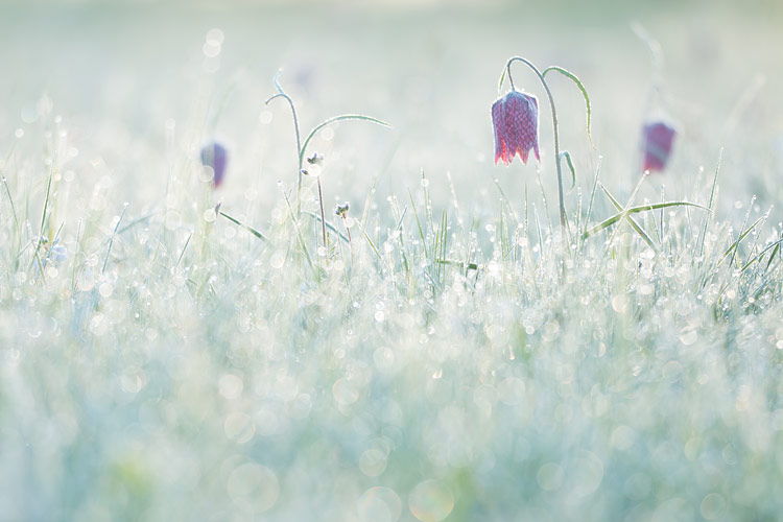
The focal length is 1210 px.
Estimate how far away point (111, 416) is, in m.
0.461
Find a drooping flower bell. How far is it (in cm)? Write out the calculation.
Position in the image: (516, 126)
Opposite edges: (508, 164), (517, 91)
Size in the image = sqrt((517 - 508)**2 + (164 - 91)**2) = 74 px
Physical size ~ 3.8 cm
Depth = focal length * physical size / size in the image = 1210 * 3.8 / 74 = 62.1 cm
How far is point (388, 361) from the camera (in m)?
0.499
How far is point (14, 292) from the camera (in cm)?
55.4
